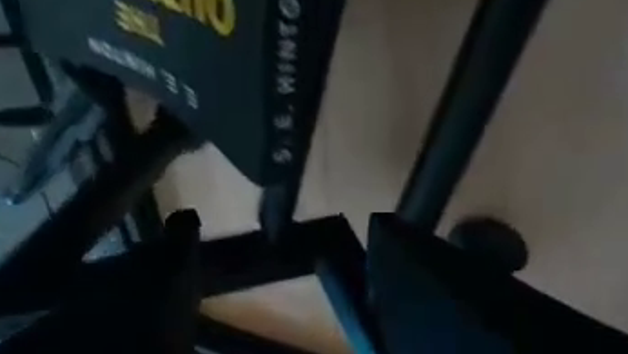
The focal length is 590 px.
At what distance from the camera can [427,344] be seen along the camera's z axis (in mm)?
85

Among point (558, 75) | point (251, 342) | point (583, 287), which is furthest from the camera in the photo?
point (251, 342)

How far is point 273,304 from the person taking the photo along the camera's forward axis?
1.078 ft

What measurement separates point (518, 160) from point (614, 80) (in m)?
0.043

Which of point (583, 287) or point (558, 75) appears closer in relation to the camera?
point (558, 75)

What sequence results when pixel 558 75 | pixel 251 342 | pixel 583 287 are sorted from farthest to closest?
1. pixel 251 342
2. pixel 583 287
3. pixel 558 75

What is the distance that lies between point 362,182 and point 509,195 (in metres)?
0.057

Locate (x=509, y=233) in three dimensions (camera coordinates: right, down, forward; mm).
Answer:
(74, 21, 242)

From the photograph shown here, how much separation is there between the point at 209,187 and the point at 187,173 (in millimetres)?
13

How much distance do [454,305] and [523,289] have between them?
0.033 ft

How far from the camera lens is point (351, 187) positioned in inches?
10.17

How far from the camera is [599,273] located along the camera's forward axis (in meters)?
0.239

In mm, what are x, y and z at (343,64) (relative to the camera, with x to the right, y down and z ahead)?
(11, -42, 222)

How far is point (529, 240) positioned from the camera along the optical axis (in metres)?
0.242

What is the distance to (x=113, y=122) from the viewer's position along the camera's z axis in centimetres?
25.2

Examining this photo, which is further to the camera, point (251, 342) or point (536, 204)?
point (251, 342)

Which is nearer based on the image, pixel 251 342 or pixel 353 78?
pixel 353 78

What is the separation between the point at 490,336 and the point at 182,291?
0.038 meters

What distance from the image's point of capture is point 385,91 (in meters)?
0.222

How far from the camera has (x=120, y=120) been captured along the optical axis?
0.828 feet

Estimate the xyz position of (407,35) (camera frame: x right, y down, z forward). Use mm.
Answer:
(31, -49, 206)

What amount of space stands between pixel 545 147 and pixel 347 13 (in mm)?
82

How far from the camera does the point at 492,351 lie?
0.070 metres
